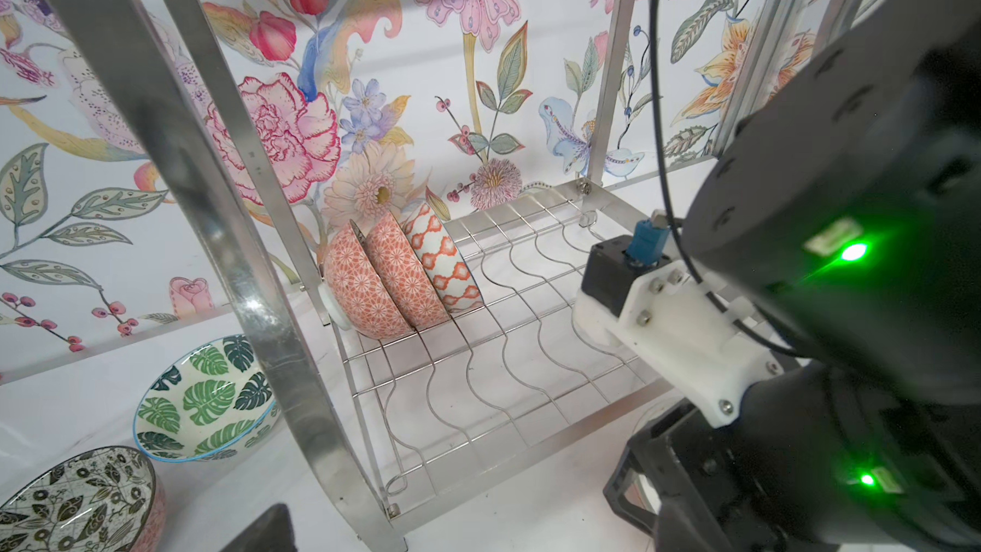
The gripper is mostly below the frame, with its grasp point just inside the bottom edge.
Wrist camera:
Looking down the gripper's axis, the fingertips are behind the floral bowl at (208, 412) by 214 mm.
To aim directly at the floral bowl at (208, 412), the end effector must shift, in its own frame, down.
